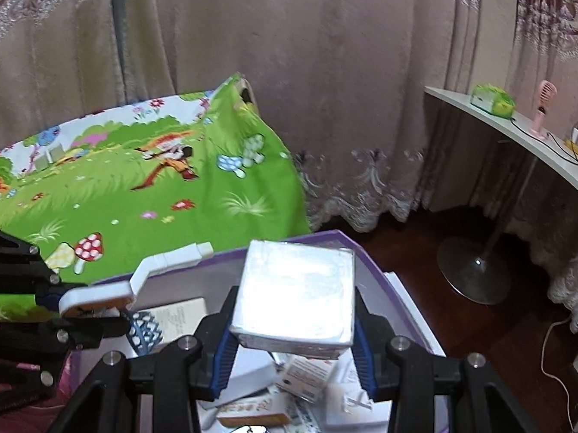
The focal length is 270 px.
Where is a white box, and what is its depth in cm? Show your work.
Location: (296, 299)
Opposite edges: (237, 292), (354, 306)
Size in pixels = √((354 - 237)² + (306 - 292)²) = 118 px
True size ≈ 4.3 cm
Distance from the camera = focal length × true size / size in pixels = 270 × 4.3 / 118 = 9.8 cm
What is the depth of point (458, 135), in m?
0.935
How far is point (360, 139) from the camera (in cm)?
83.3
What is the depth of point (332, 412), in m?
0.186
